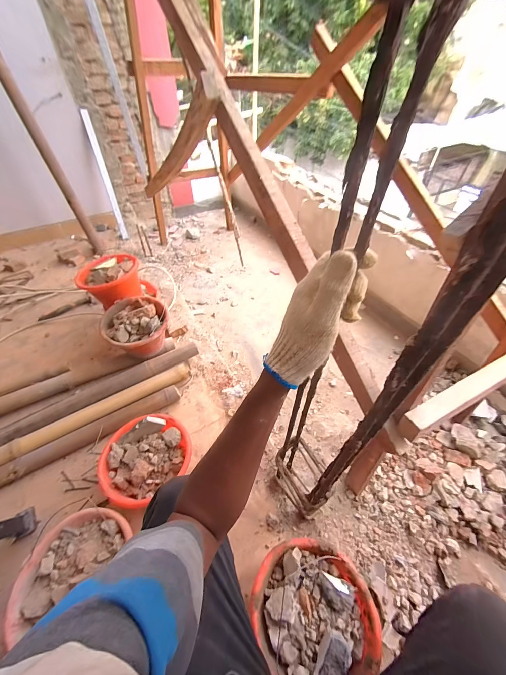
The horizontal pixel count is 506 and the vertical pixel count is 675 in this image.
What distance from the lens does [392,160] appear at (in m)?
0.214

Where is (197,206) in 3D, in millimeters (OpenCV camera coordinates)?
(-443, -1032, 2092)

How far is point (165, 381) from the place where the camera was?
97.3 cm

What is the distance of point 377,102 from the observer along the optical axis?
170 millimetres

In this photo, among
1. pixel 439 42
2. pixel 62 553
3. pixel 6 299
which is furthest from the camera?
pixel 6 299

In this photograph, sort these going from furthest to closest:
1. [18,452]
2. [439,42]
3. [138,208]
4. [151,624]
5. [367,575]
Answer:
1. [138,208]
2. [18,452]
3. [367,575]
4. [151,624]
5. [439,42]

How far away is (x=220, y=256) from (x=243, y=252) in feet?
0.509

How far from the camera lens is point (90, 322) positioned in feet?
4.045

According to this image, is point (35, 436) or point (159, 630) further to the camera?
point (35, 436)

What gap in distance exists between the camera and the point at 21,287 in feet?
4.500

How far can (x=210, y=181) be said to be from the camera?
2030 mm

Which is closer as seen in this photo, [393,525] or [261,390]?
[261,390]

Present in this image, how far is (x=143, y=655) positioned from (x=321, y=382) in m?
1.043

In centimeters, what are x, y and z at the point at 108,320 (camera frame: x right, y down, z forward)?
(-52.6, -6.2, 95.8)

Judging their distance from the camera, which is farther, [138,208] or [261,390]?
[138,208]

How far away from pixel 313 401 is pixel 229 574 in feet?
2.380

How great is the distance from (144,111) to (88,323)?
3.347ft

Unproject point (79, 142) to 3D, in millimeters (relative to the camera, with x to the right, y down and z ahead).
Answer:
(-953, -1075, 1460)

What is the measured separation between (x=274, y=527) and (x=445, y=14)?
2.995 feet

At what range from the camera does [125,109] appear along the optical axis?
56.58 inches

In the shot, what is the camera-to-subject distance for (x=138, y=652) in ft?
0.585

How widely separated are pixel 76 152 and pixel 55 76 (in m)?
0.295

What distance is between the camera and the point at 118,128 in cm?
159.5
